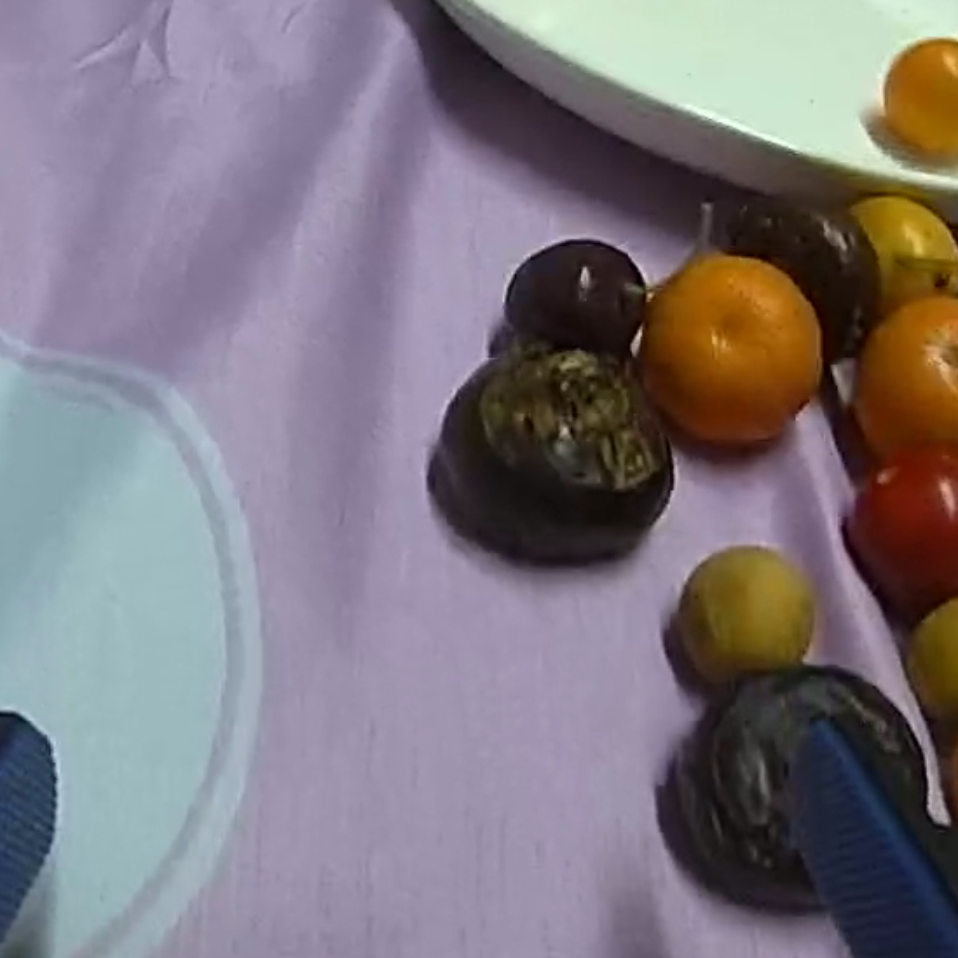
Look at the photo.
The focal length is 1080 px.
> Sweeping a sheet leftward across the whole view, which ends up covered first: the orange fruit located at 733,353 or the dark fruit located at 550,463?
The orange fruit
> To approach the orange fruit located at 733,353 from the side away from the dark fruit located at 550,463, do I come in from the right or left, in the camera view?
Right
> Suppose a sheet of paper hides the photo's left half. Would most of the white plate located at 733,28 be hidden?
No
